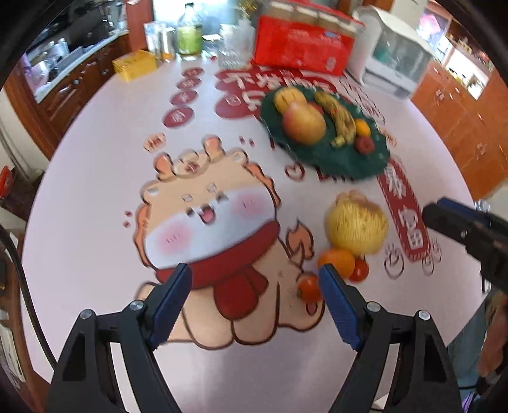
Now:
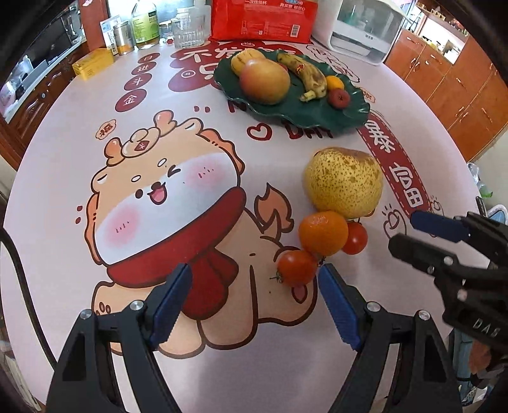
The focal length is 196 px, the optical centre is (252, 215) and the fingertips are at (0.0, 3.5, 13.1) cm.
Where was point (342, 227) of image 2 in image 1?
[350, 263]
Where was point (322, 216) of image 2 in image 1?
[337, 253]
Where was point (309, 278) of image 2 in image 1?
[320, 297]
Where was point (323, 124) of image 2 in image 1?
[348, 171]
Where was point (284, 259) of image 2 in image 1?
[304, 281]
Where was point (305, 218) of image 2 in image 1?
[323, 251]
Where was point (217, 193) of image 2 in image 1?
[257, 223]
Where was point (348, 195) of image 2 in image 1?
[358, 239]
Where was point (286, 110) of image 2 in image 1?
[319, 155]
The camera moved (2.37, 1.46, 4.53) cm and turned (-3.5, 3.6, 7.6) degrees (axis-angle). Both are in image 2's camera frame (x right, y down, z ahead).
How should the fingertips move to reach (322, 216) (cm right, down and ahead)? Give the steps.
Same point in image 1: (337, 253)
Lens distortion: too large to triangulate
Depth ~ 14.0 cm
Right of the camera ~ 5.2 cm
Down from the camera ~ 0.1 cm
From the fingertips = (right, down, depth) - fingertips = (5.2, 0.1, 14.0) - (0.0, 3.5, 13.1) = (5.2, -3.4, 0.9) cm
Is that point where the fingertips would close? no
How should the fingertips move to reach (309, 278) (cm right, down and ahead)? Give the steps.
Same point in image 1: (320, 297)
Lens distortion: too large to triangulate
Depth ~ 13.4 cm
Right of the camera ~ 4.2 cm
Down from the camera ~ 4.6 cm
From the fingertips = (right, down, depth) - fingertips = (4.2, 4.6, 13.4) - (0.0, 3.5, 13.1) = (4.2, 1.1, 0.3) cm
Is that point where the fingertips would close? maybe
